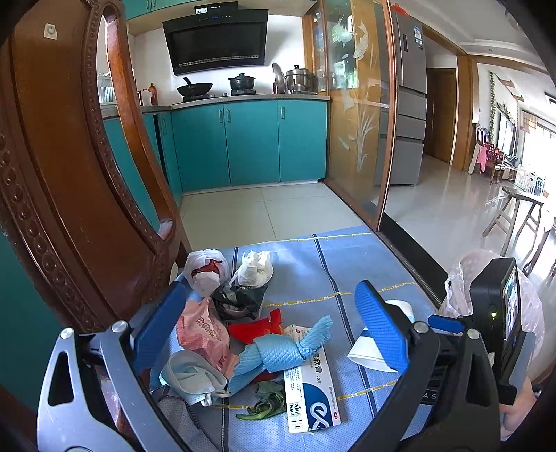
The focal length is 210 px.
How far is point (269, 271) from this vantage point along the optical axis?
0.343m

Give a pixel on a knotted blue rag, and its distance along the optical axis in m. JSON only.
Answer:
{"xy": [281, 351], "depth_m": 0.185}

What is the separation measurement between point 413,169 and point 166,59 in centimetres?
271.7

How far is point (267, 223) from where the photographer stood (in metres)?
1.351

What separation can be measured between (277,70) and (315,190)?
1090mm

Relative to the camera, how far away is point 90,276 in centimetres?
13.1

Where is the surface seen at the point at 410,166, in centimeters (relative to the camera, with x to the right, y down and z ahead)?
(142.5, -58.1, 175.9)

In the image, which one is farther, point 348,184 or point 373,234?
point 348,184

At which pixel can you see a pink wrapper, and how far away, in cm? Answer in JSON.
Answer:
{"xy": [201, 333], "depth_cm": 21.1}

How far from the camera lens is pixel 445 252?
977mm

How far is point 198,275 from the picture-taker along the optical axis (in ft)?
0.913

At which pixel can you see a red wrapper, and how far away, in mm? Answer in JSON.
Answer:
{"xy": [253, 328], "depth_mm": 246}

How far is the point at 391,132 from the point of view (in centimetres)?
89.3

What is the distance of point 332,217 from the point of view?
4.552ft

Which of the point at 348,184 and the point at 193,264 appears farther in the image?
the point at 348,184

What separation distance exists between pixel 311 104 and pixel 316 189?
28.70 inches

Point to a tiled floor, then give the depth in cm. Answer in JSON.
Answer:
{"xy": [263, 209], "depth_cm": 150.1}

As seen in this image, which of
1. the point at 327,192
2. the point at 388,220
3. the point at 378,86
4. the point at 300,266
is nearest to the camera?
the point at 300,266

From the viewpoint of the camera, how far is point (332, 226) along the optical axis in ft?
4.233

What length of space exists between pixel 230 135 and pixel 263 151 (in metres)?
0.302

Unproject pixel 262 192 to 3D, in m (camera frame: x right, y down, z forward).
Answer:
(-0.052, -0.257, 1.728)

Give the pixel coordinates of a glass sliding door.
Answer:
[361,103]

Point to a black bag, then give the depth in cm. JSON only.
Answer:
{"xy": [237, 299], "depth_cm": 27.2}
